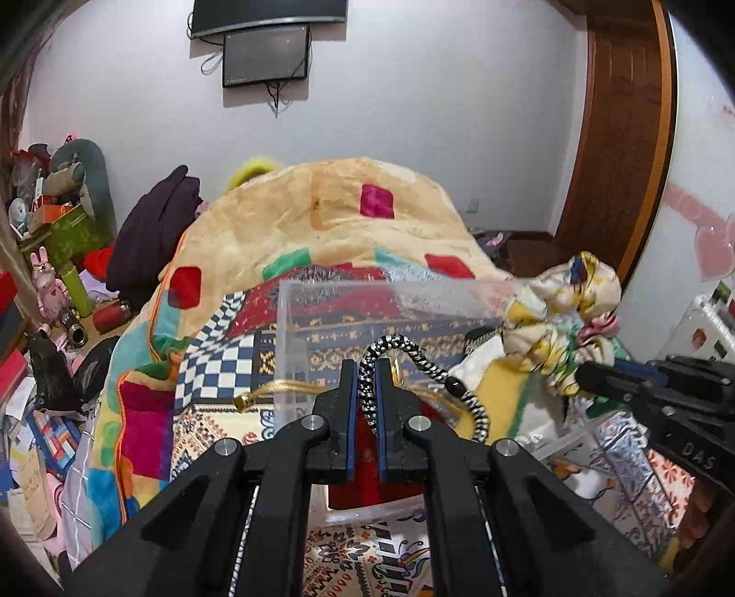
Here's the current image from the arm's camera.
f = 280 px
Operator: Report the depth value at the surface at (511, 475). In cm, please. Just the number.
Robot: 5.3
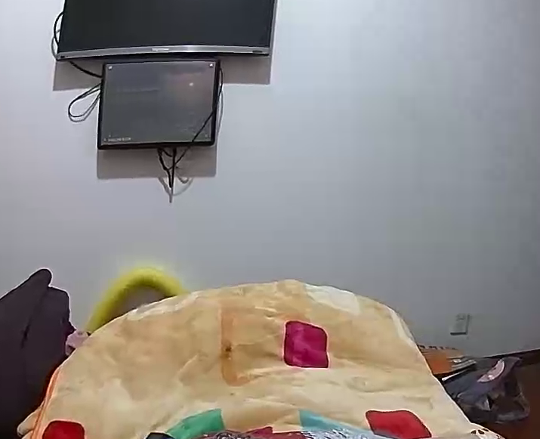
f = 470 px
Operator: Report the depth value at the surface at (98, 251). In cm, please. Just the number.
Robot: 156.4
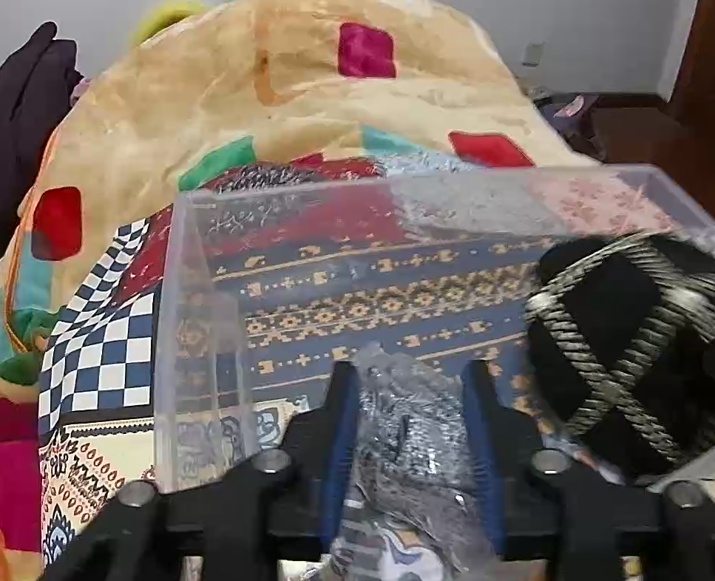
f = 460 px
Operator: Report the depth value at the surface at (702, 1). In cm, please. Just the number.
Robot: 128.3
